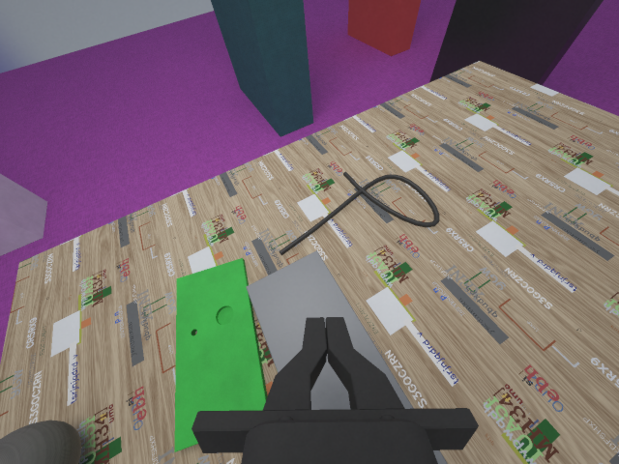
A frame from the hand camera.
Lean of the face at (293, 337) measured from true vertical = 90 deg
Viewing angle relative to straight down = 32 deg
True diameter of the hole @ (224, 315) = 21 mm
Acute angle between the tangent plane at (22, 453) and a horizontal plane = 50 deg
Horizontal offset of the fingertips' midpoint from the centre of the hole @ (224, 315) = 121 mm
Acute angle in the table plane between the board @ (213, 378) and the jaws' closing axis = 73 deg
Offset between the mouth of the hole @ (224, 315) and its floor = 5 mm
